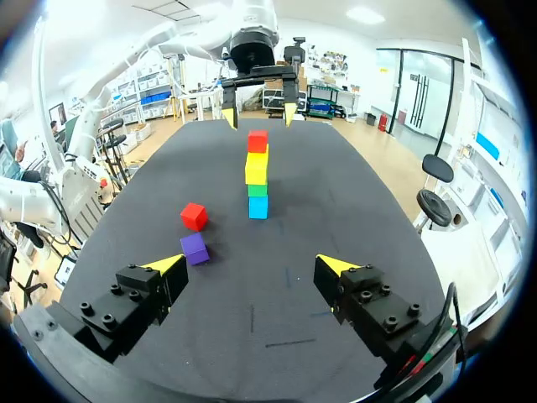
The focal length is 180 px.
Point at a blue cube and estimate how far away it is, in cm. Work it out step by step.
Location: (258, 210)
Edge pixels: (258, 196), (258, 218)
Apparent size = 218 - 196 = 22 px
True size ~ 3.7 cm
Depth = focal length * true size / apparent size = 180 * 3.7 / 22 = 30.3 cm
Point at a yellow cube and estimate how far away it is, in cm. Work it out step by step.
Location: (256, 167)
Edge pixels: (246, 164), (267, 164)
Apparent size = 267 - 246 = 21 px
True size ~ 3.0 cm
Depth = focal length * true size / apparent size = 180 * 3.0 / 21 = 25.7 cm
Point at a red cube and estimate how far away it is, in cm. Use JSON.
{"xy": [195, 217], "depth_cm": 25.4}
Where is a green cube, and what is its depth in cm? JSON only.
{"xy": [256, 191], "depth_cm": 27.9}
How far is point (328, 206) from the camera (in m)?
0.318
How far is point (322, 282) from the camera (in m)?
0.089
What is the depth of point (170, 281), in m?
0.077
